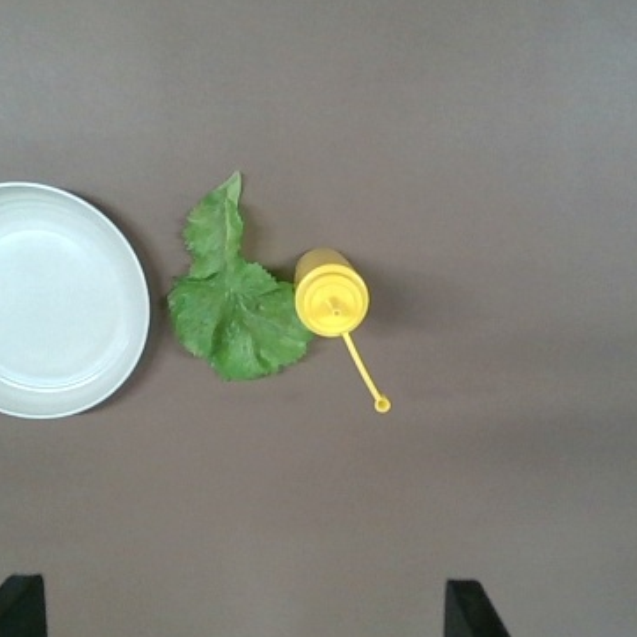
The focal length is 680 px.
**If this image were rotated 180 degrees, on which side of the yellow squeeze bottle at (333,296) would the green lettuce leaf be, right or left?**
right

**If the green lettuce leaf were shoved straight away from the yellow squeeze bottle at (333,296), which way would it slide in the camera's view, right or left?**
left

